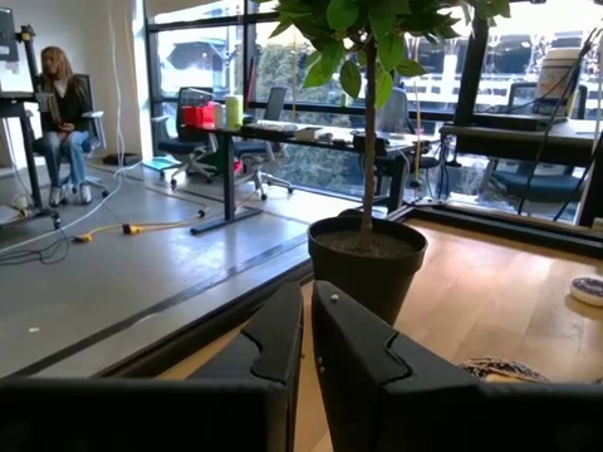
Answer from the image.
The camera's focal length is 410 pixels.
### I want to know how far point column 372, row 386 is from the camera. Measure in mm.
61mm

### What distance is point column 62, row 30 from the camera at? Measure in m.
3.046m

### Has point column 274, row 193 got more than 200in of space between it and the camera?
no

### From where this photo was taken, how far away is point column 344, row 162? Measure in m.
2.940m

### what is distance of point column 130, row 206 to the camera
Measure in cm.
264.0cm

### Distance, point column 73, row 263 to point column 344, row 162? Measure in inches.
73.9in

